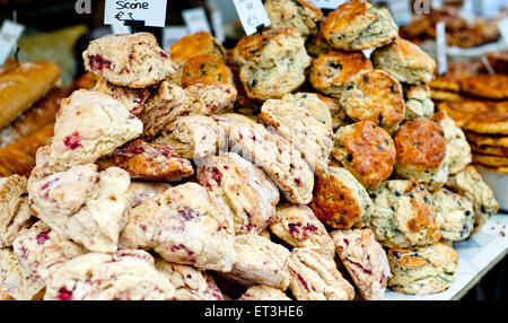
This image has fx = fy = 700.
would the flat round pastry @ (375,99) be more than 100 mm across no
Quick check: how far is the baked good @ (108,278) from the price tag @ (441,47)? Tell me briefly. Measured point to point, the baked good @ (108,278) and the price tag @ (441,47) are 787 mm apart.
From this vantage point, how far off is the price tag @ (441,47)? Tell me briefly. The price tag @ (441,47) appears at a camera distance of 1177 mm.
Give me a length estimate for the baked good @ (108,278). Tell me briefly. The longest visible dimension of the baked good @ (108,278) is 100 mm.
